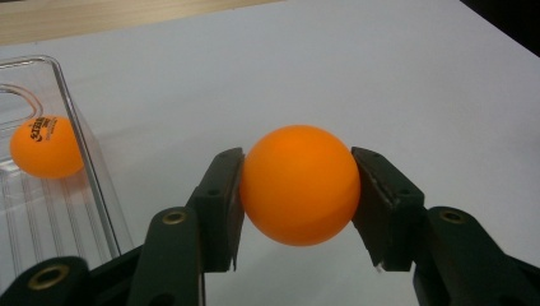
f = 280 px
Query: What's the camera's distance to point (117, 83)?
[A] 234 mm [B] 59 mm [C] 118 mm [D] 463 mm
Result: A
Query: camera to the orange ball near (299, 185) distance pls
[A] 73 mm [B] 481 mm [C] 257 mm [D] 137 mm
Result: A
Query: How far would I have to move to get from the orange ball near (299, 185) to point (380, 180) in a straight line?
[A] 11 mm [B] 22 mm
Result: B
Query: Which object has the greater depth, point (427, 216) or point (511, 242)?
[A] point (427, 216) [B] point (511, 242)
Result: B
